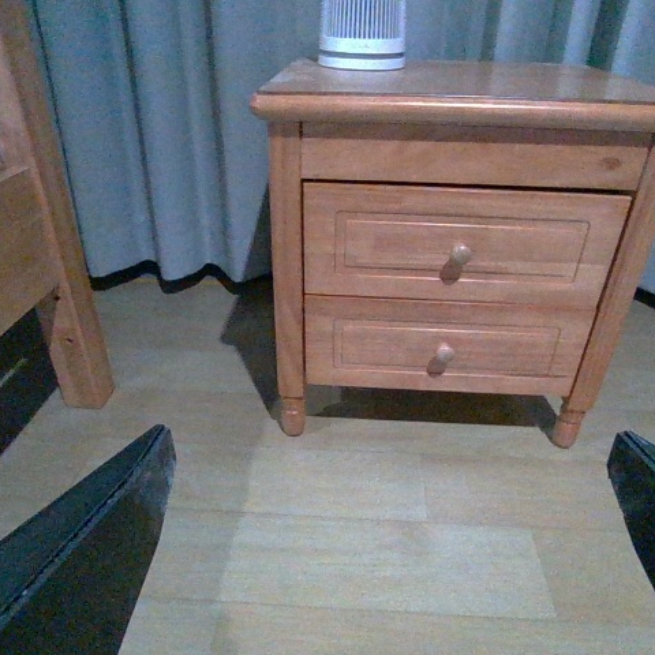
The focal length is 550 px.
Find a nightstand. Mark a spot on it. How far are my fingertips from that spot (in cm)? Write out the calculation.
Where the fingertips would meet: at (388, 450), depth ≈ 10.2 cm
Nightstand: at (467, 210), depth ≈ 59.1 cm
Forward = object depth - fingertip depth = 59.1 - 10.2 = 48.9 cm
Right of the fingertips ≈ 12.9 cm
Down from the fingertips ≈ -15.7 cm
Distance = √(forward² + right² + down²) = √(48.9² + 12.9² + (-15.7)²) = 53.0 cm
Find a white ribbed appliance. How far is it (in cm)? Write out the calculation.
Pixel: (360, 30)
Edge pixels: (321, 35), (404, 35)
Size in pixels = 404 - 321 = 83 px
Real size ≈ 11.0 cm
Distance from the camera = focal length · real size / size in pixels = 550 · 11.0 / 83 = 72.9 cm
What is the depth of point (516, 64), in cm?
82.4
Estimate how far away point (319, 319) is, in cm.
67.2
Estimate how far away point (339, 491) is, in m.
0.711
